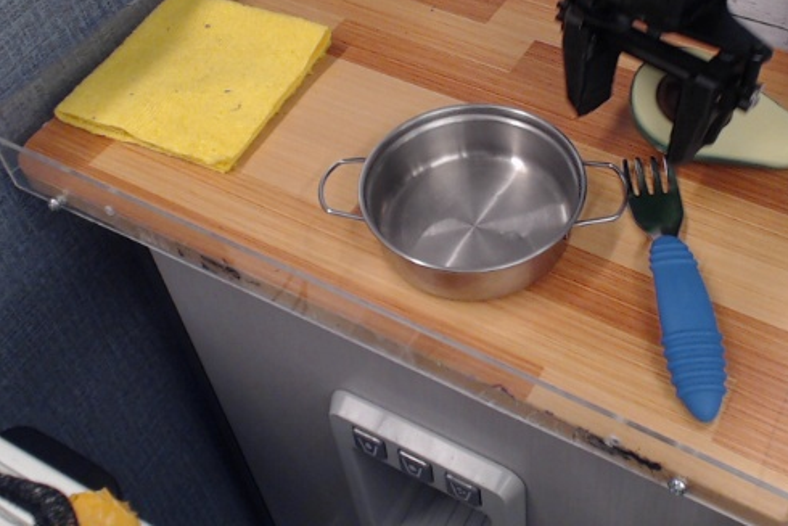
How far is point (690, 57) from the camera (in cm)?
41.8
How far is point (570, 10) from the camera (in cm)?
43.5
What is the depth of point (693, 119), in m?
0.413
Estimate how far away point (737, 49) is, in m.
0.392
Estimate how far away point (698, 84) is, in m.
0.403
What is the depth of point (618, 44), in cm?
43.5
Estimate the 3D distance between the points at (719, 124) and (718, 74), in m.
0.040
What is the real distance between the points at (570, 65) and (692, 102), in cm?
6.5
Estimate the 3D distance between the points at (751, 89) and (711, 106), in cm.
1.8
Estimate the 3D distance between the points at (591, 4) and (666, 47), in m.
0.039
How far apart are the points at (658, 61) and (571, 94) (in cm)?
5.0
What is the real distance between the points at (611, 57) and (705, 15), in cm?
6.1
